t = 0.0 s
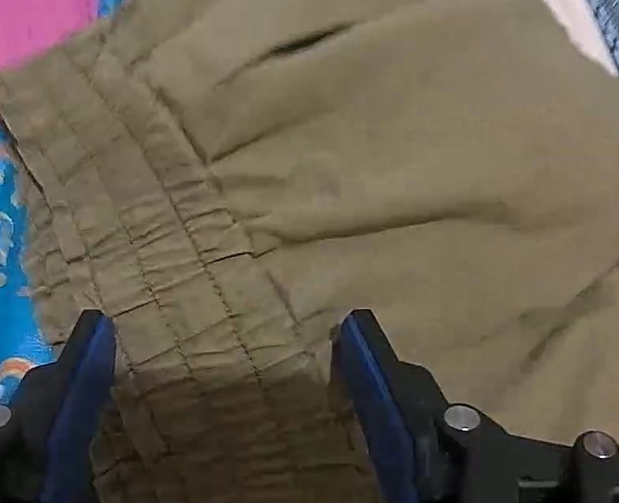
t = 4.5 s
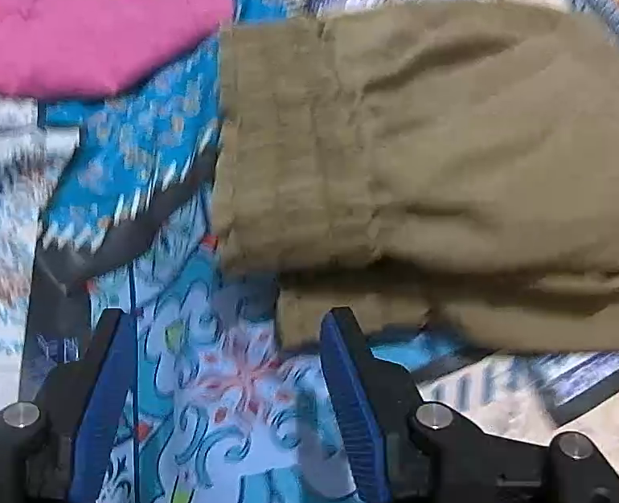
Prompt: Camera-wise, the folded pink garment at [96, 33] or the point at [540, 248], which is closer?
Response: Between the point at [540, 248] and the folded pink garment at [96, 33], the nearer to the camera turns out to be the point at [540, 248].

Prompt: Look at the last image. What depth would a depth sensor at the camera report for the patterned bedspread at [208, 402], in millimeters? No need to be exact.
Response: The range from the camera to the patterned bedspread at [208, 402] is 170 mm.

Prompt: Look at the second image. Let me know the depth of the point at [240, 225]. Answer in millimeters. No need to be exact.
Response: As far as I can tell, the point at [240, 225] is 156 mm from the camera.

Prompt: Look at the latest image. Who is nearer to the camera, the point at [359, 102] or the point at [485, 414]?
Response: Between the point at [485, 414] and the point at [359, 102], the nearer to the camera turns out to be the point at [485, 414].

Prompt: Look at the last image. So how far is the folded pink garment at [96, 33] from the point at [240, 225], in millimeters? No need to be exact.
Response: As the crow flies, the folded pink garment at [96, 33] to the point at [240, 225] is 314 mm.

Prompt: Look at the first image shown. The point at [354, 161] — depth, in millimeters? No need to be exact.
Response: In camera coordinates, the point at [354, 161] has a depth of 149 mm.

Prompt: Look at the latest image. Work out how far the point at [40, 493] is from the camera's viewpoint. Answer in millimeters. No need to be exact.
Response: In camera coordinates, the point at [40, 493] has a depth of 61 mm.

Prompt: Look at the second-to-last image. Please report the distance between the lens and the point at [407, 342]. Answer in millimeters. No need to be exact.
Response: The z-distance from the camera to the point at [407, 342] is 133 mm.

